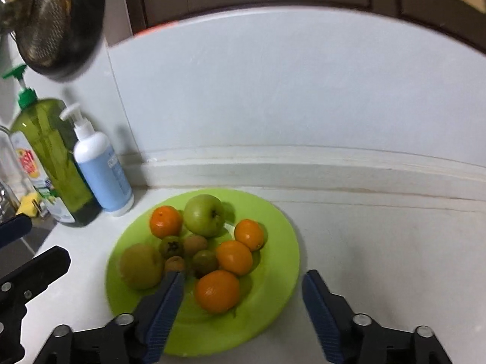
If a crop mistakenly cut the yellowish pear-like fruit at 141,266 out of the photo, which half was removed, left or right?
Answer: left
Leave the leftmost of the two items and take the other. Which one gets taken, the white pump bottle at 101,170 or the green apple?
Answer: the green apple
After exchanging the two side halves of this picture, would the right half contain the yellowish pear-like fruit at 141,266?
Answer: yes
